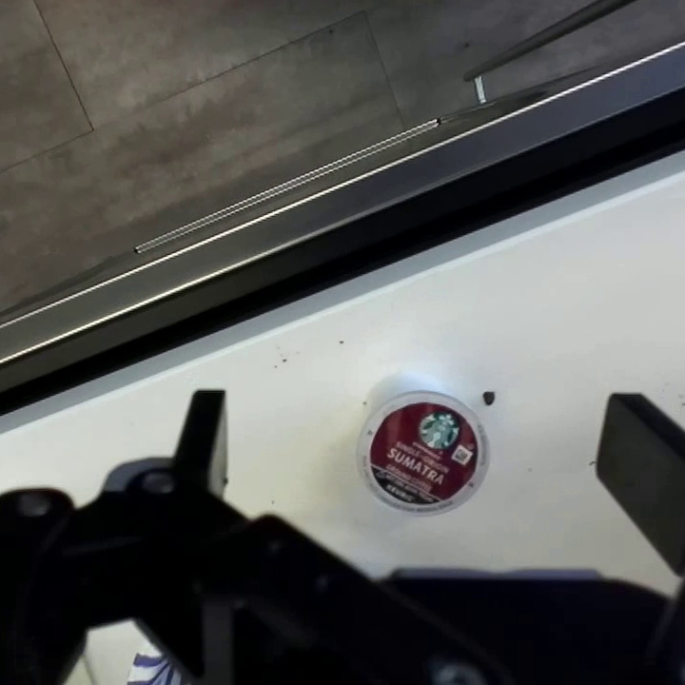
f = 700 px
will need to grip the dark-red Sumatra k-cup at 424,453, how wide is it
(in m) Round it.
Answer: approximately 0.05m
